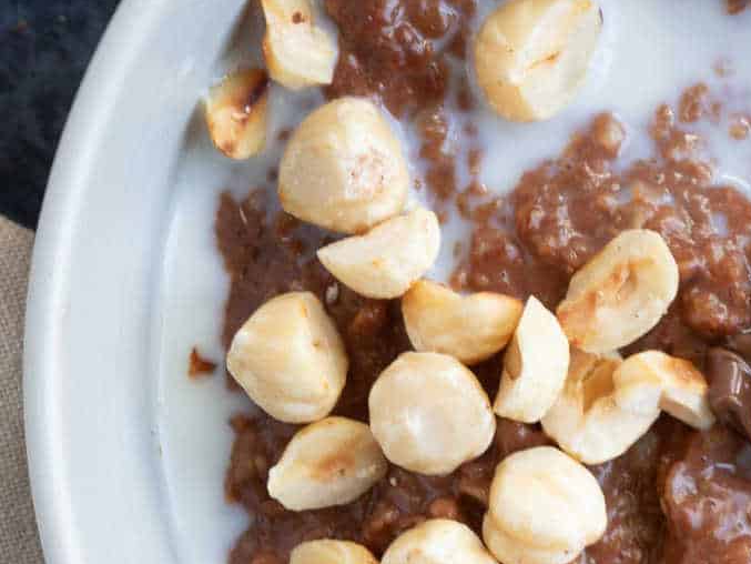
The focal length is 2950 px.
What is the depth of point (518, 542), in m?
0.330
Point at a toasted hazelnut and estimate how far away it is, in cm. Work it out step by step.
Location: (290, 359)
Opposite edges: (276, 296), (304, 421)
Span in the image = √((304 − 276)² + (421 − 296)²) = 128 px
Real span ≈ 1.4 cm
Distance from the camera = focal length × real span ÷ span in the image = 2950 × 1.4 ÷ 128 = 32.3 cm
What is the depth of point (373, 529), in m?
0.340
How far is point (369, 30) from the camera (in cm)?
34.0
